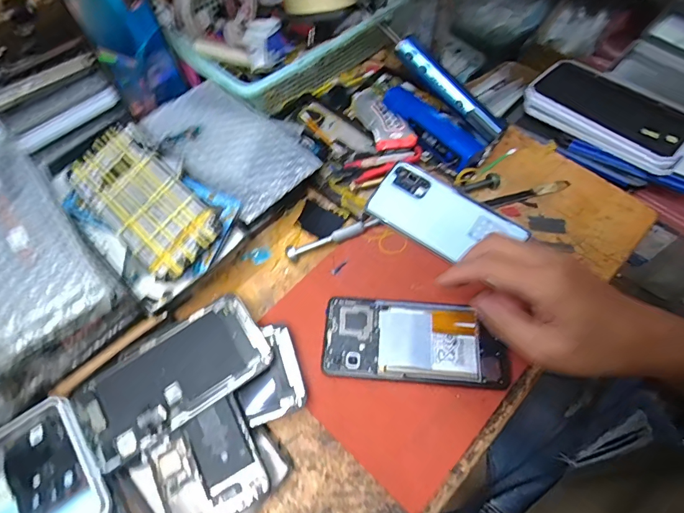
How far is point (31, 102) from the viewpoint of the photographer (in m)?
0.40

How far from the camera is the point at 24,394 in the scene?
1.109 feet

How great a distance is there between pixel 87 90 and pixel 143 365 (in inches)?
10.81

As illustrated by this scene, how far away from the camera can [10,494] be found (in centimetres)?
30.5

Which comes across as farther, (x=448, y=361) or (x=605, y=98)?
(x=605, y=98)

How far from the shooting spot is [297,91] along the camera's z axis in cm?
49.8

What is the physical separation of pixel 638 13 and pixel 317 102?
1.536 ft

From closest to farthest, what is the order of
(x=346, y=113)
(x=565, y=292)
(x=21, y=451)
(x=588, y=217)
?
(x=565, y=292) → (x=21, y=451) → (x=588, y=217) → (x=346, y=113)

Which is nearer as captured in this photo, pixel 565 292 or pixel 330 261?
pixel 565 292

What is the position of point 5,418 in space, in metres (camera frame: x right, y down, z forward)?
(-0.257, 0.124, 0.327)

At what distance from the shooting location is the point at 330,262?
41.8cm

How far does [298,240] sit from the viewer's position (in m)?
0.43

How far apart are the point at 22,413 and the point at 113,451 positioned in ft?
0.25

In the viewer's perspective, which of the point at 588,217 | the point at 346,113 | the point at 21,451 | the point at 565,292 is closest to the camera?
the point at 565,292

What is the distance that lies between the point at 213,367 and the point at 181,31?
37.8 centimetres

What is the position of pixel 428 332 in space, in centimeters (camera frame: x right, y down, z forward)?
(7.6, 6.7, 37.5)

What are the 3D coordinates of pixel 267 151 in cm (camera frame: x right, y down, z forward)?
(-7.2, -10.1, 41.0)

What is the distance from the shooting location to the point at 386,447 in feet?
1.12

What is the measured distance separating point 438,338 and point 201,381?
0.20m

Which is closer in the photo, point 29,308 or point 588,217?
point 29,308

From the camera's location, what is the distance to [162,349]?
0.36 metres

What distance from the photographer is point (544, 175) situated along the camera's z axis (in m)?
0.48

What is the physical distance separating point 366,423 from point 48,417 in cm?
24.9
